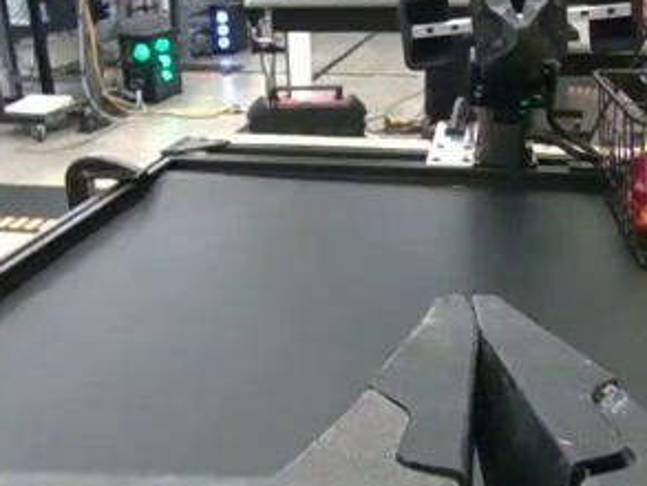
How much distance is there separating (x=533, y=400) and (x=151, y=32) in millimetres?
5216

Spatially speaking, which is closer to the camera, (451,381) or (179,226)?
(451,381)

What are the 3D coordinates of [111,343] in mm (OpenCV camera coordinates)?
(-131, 63, 469)

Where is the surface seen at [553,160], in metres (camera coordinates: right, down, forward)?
(0.264, -0.095, 0.795)

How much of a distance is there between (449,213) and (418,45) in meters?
0.158

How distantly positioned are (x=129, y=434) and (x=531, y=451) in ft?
1.132

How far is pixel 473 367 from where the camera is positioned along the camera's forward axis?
0.268 feet

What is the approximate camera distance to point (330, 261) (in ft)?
1.837

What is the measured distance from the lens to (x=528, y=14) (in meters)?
0.511

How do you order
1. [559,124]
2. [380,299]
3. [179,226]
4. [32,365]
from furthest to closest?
[559,124]
[179,226]
[380,299]
[32,365]

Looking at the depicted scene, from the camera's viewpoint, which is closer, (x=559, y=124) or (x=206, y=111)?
(x=559, y=124)

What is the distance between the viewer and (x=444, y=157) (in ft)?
2.637

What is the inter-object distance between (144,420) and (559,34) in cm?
40.8

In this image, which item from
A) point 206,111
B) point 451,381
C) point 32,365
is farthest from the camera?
point 206,111

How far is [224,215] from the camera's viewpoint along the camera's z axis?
25.88 inches

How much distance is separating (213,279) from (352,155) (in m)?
0.353

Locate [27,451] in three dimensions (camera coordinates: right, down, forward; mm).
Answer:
(-146, 104, 379)

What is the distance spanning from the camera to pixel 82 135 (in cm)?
413.8

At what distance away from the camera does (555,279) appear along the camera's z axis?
52.0cm

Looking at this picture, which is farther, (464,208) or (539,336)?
(464,208)

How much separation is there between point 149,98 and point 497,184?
4.479 m

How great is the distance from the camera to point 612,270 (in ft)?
1.748

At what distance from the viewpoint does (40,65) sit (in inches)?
182.77
